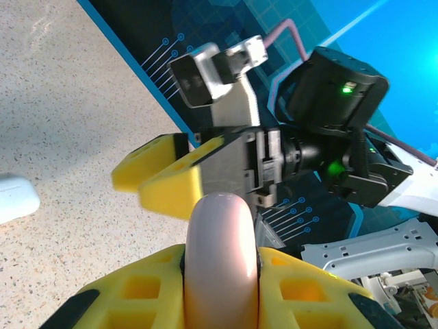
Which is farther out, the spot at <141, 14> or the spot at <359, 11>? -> The spot at <141, 14>
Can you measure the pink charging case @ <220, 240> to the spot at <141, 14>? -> 742 mm
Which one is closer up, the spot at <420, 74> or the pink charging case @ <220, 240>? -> The pink charging case @ <220, 240>
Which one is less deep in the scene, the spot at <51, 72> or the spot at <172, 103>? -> The spot at <51, 72>
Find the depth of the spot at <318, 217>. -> 746 mm
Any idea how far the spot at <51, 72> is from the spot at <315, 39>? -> 535 mm
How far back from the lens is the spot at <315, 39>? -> 593 mm
